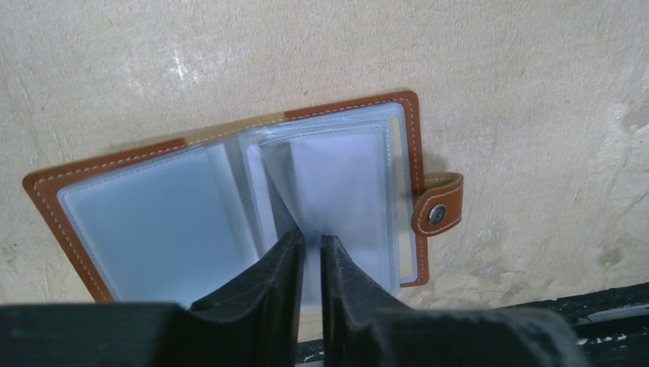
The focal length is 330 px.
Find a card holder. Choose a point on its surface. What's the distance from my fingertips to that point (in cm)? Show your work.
Where the fingertips would meet: pixel (312, 239), depth: about 14.8 cm
Card holder: pixel (167, 212), depth: about 15.2 cm
Forward = object depth - fingertip depth = 15.2 - 14.8 = 0.4 cm
Right of the fingertips: about -6.7 cm
Down from the fingertips: about -1.2 cm
Distance = sqrt(forward^2 + right^2 + down^2) = sqrt(0.4^2 + (-6.7)^2 + (-1.2)^2) = 6.8 cm
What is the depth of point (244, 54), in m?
0.135
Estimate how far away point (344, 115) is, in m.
0.142
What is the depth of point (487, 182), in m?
0.162
